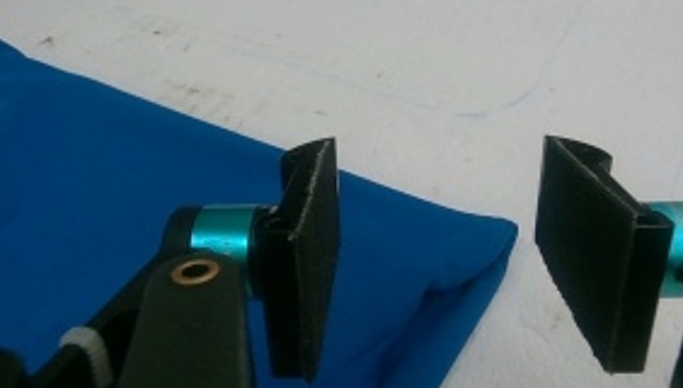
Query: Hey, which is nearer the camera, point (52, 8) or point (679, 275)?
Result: point (679, 275)
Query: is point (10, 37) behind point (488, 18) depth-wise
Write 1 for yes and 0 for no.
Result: 1
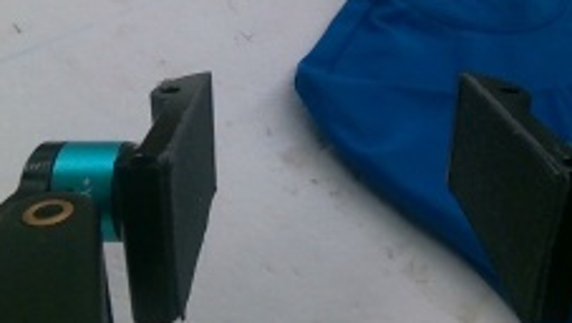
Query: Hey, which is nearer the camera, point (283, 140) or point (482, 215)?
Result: point (482, 215)
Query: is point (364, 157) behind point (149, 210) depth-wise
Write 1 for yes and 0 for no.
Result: 1
